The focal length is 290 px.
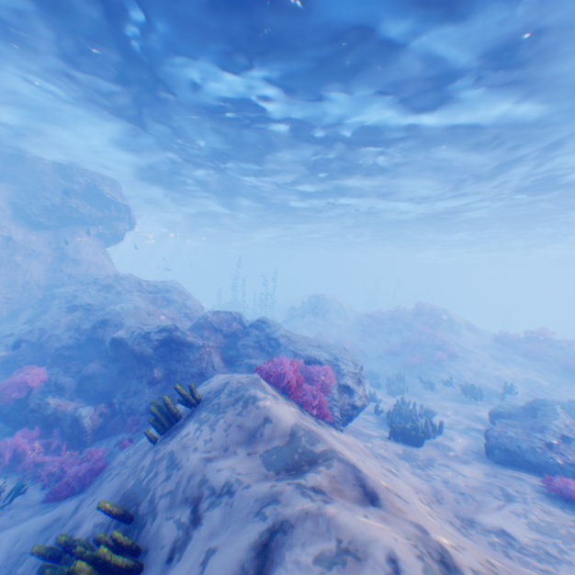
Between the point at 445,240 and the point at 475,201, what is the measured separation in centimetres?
1868

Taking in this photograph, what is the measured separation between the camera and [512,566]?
3804 millimetres

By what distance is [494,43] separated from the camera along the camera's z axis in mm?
8532

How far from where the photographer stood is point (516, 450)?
858 centimetres

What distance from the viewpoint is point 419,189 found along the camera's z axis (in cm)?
2096

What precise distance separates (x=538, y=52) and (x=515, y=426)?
11.9 m

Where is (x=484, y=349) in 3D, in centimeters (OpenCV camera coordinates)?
(1442, 454, 2151)

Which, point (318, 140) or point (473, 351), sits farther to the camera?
point (473, 351)

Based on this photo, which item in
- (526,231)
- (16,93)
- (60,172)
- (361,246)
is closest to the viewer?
(16,93)

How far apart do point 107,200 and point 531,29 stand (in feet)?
74.5

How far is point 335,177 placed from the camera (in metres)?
19.5

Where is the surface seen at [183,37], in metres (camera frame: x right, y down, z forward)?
(-3.13, -7.51, 8.87)

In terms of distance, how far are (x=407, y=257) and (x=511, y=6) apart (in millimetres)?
59709

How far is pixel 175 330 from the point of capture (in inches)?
396

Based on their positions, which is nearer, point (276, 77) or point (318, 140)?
point (276, 77)

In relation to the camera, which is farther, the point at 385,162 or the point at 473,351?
the point at 473,351

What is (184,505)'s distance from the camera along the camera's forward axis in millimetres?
4206

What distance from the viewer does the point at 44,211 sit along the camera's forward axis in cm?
1812

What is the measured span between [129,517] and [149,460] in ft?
3.39

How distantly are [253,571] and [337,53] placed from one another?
1199 cm

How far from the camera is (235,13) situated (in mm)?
7995

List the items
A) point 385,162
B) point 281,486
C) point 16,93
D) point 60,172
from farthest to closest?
point 60,172
point 385,162
point 16,93
point 281,486

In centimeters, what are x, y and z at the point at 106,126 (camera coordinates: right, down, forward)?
(-886, -787, 1439)
